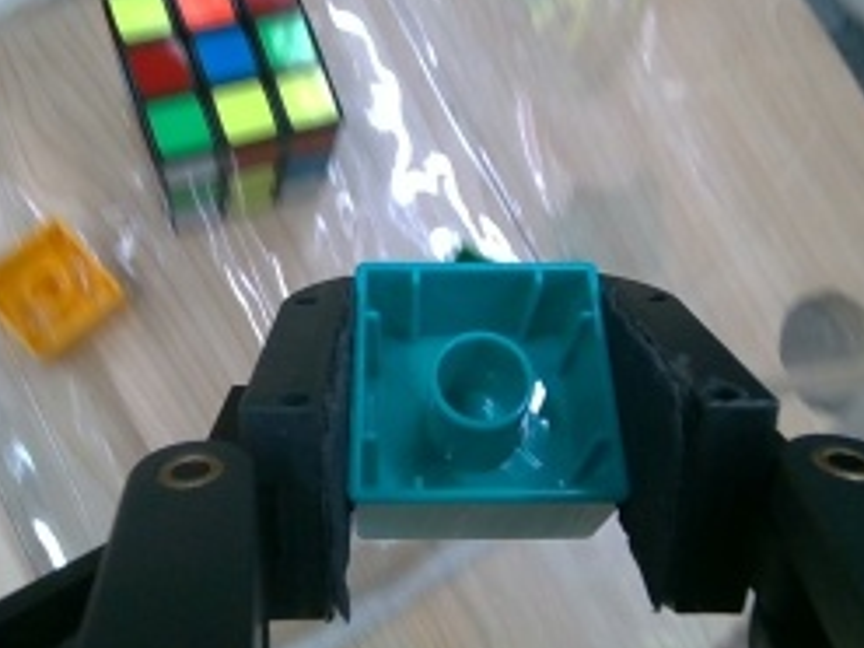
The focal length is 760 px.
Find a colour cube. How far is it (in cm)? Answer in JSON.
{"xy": [215, 36], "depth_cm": 21.6}
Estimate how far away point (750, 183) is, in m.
0.314
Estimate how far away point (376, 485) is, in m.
0.087
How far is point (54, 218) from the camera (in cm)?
25.1
